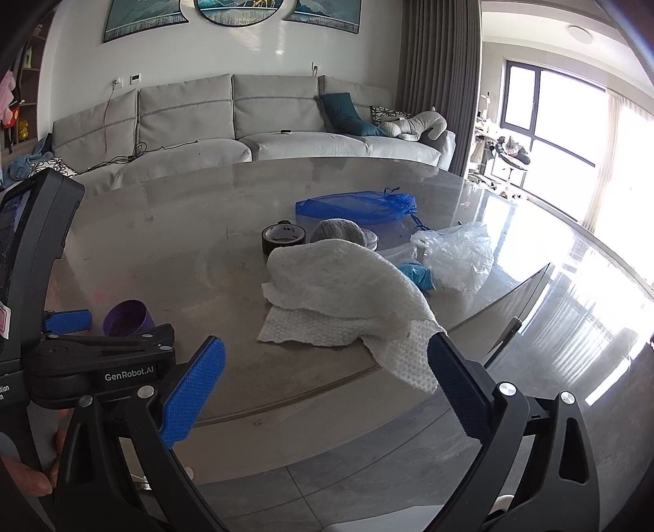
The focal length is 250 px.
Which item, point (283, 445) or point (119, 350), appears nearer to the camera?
point (119, 350)

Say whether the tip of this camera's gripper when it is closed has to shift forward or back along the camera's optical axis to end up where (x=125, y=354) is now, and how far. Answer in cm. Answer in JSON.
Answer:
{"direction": "back", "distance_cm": 4.0}

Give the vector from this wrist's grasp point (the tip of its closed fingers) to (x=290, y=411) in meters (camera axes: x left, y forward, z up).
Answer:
(0.025, 0.015, -0.056)

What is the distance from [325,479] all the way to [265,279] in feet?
1.42

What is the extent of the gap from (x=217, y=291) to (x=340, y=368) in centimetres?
12.6

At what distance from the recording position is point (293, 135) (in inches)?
50.23

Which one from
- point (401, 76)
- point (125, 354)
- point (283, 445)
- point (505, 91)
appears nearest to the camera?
point (125, 354)

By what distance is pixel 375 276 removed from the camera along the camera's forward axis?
0.18 m

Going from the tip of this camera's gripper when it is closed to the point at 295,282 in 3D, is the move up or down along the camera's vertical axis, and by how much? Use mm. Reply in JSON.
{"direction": "up", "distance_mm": 26}

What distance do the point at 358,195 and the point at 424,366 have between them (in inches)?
10.79

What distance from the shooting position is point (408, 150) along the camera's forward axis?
1577 millimetres

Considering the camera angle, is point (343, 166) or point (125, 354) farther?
point (343, 166)

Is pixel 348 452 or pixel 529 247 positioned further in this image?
pixel 348 452

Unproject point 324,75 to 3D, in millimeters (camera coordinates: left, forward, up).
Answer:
(24, 1644, 1621)

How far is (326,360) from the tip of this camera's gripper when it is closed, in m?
0.04

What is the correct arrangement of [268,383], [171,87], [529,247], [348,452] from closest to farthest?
[268,383]
[529,247]
[348,452]
[171,87]

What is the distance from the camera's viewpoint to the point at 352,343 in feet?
0.58

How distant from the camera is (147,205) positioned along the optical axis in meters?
0.38

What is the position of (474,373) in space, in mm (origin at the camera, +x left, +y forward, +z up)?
(-52, 72, -37)

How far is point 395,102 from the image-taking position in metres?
2.20

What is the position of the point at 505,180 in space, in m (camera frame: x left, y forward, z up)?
(-2.547, 2.763, 1.265)

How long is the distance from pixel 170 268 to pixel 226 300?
3.50 inches

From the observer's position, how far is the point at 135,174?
0.86 meters

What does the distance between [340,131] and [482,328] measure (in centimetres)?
181.7

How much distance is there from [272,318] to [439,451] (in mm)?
517

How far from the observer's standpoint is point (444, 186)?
0.59 metres

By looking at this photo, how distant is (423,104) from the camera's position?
76.70 inches
